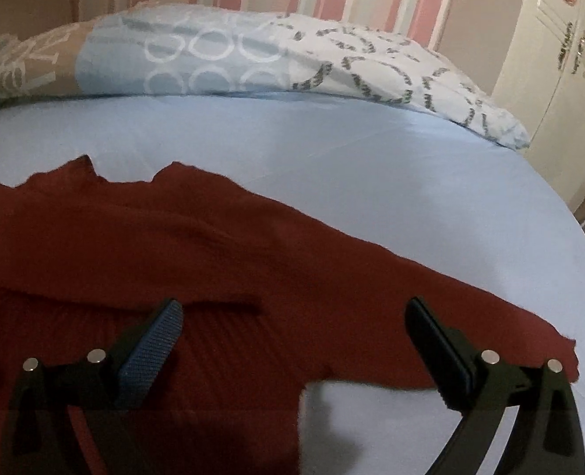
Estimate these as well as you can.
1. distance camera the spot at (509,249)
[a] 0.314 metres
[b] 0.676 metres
a
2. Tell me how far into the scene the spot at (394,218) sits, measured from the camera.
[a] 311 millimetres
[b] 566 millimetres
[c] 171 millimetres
a
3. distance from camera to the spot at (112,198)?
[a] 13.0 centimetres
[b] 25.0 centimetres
b
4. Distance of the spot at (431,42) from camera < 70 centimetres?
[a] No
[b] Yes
a
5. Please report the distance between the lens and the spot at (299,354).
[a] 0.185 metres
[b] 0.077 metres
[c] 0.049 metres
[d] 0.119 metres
a
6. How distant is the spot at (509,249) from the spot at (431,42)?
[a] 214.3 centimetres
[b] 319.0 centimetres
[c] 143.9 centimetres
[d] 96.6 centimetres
c
